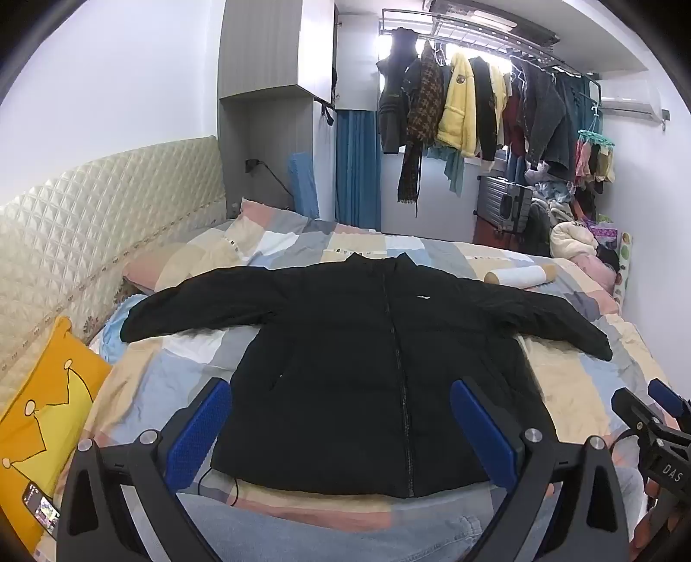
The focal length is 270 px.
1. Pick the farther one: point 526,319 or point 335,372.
point 526,319
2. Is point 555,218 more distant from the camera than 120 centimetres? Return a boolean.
true
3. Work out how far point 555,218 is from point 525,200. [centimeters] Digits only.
31.8
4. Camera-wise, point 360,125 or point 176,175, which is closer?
point 176,175
